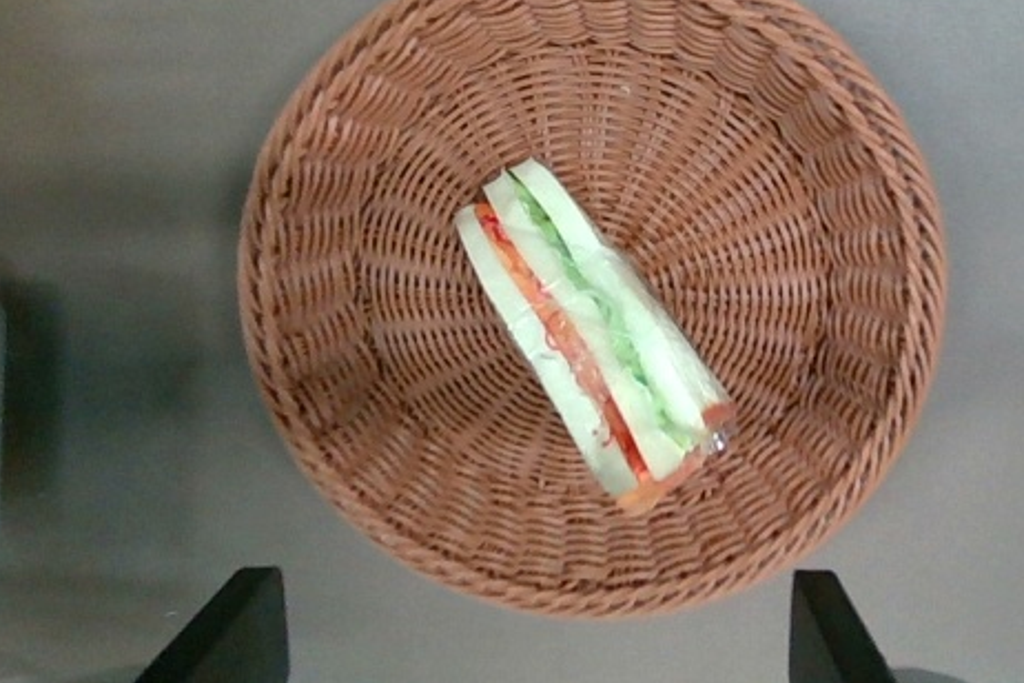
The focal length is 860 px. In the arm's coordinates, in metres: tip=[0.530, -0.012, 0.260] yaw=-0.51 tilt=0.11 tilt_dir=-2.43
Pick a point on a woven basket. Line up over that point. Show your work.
Woven basket: pixel (719, 129)
Where the gripper would land: (589, 332)
Gap right in the picture ≈ 0.053 m
Gap up in the picture ≈ 0.069 m
Picture right, in the arm's axes = (cos(yaw), sin(yaw)) = (cos(-0.51), sin(-0.51)) = (0.873, -0.488)
Picture up, in the arm's axes = (-sin(yaw), cos(yaw)) = (0.488, 0.873)
Move = gap right × picture right + gap up × picture up = 0.053 × (0.873, -0.488) + 0.069 × (0.488, 0.873) = (0.080, 0.034) m
Target = tip + move = (0.530, -0.012) + (0.080, 0.034) = (0.610, 0.022) m
Distance to move = √(0.080² + 0.034²) = 0.087 m
Lined up before moving (within 0.02 m)? 0.087 ≥ 0.02, so no
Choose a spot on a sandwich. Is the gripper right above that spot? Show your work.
Sandwich: pixel (643, 411)
Where the gripper would land: (589, 332)
Gap right in the picture ≈ 0.019 m
Gap up in the picture ≈ -0.022 m
Picture right, in the arm's axes = (cos(yaw), sin(yaw)) = (cos(-0.51), sin(-0.51)) = (0.873, -0.488)
Picture up, in the arm's axes = (-sin(yaw), cos(yaw)) = (0.488, 0.873)
Move = gap right × picture right + gap up × picture up = 0.019 × (0.873, -0.488) + (-0.022) × (0.488, 0.873) = (0.006, -0.028) m
Target = tip + move = (0.530, -0.012) + (0.006, -0.028) = (0.536, -0.040) m
Distance to move = √(0.006² + (-0.028)²) = 0.029 m
Lined up (within 0.02 m)? 0.029 ≥ 0.02, so no
